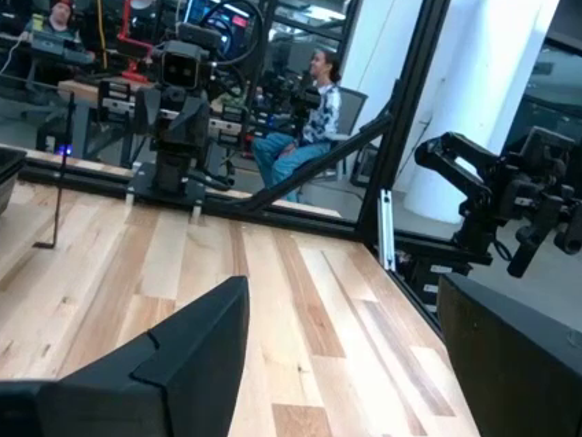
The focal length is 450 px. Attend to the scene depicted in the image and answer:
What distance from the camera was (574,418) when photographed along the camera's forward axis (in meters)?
0.060

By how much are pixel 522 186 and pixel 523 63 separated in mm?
3216

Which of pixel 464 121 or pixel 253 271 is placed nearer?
pixel 253 271

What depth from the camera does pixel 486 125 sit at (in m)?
3.560

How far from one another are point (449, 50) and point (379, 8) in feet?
2.270

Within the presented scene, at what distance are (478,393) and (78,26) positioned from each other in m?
3.444

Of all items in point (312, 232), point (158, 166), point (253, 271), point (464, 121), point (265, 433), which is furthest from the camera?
point (464, 121)

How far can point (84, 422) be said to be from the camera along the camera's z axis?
0.041 metres

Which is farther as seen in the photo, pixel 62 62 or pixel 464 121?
pixel 464 121

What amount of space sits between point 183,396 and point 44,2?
368.1 cm

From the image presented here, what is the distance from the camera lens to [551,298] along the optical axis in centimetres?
304.7

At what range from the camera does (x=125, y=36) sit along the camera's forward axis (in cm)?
284.4

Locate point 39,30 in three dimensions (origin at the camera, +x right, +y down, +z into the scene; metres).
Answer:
(-1.607, -1.198, 2.854)

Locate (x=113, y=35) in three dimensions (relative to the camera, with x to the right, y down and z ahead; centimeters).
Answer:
(-117.0, -120.8, 294.1)

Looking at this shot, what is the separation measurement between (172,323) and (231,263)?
0.541 m

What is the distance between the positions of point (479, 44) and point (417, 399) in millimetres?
3782

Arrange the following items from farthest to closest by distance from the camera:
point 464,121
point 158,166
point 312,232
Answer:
point 464,121 > point 312,232 > point 158,166

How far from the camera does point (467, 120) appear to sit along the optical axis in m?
3.648

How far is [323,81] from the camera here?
2.790 m

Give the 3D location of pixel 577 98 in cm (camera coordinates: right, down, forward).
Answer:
(274.7, -115.3, 415.9)

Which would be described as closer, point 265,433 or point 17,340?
point 265,433

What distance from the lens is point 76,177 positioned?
0.733 meters

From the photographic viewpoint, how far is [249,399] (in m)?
0.369
